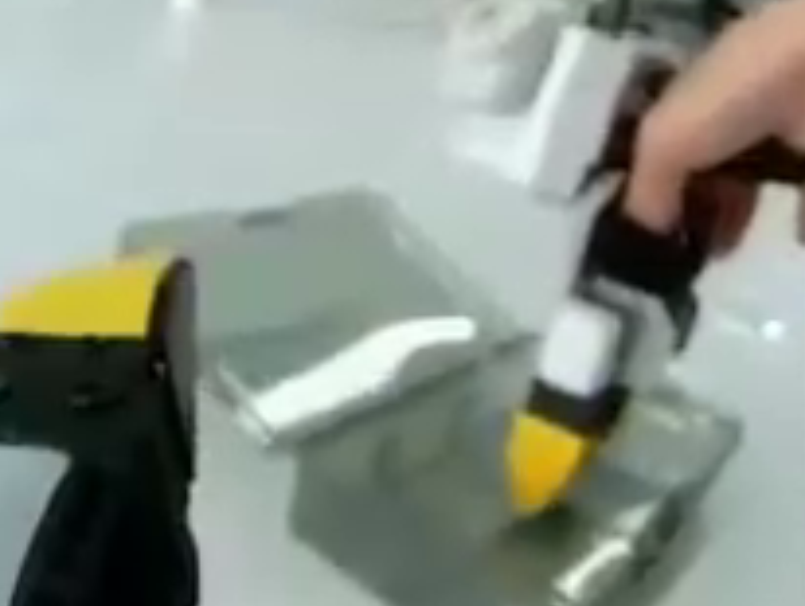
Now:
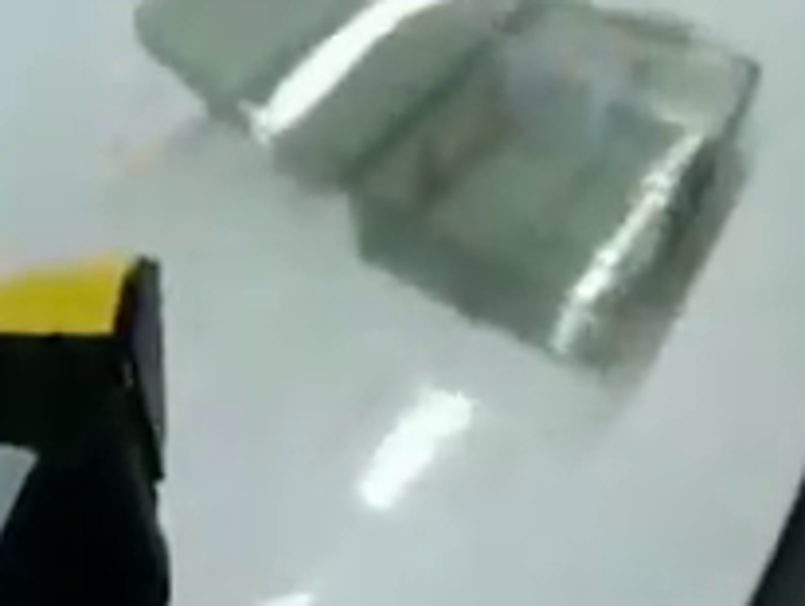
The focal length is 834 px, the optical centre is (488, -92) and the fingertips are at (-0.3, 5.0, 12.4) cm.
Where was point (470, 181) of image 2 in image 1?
[424, 490]
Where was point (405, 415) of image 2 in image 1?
out of view
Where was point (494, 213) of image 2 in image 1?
[443, 524]
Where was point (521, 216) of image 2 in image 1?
[470, 535]
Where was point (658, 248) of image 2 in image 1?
[609, 589]
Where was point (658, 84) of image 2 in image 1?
[634, 435]
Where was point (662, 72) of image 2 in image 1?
[639, 425]
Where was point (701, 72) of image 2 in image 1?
[680, 430]
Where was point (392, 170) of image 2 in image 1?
[348, 453]
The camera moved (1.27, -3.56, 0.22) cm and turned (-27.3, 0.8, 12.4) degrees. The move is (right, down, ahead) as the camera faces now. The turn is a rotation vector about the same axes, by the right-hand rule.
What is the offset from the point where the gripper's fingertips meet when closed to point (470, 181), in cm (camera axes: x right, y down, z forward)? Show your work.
Same point in image 1: (424, 490)
Lens distortion: too large to triangulate
Depth by eye: about 33.6 cm
Right of the camera: about -0.7 cm
Down from the camera: about 11.4 cm
Offset = (right, down, depth) - fingertips = (-0.7, 11.4, 33.6) - (-0.3, 5.0, 12.4) = (-0.4, 6.4, 21.2) cm
Between the fingers? no
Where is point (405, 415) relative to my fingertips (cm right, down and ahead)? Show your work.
Same point in image 1: out of view, so can't triangulate
Depth by eye: about 24.9 cm
Right of the camera: about -2.9 cm
Down from the camera: about 17.5 cm
Offset = (right, down, depth) - fingertips = (-2.9, 17.5, 24.9) - (-0.3, 5.0, 12.4) = (-2.6, 12.5, 12.5) cm
Between the fingers? no
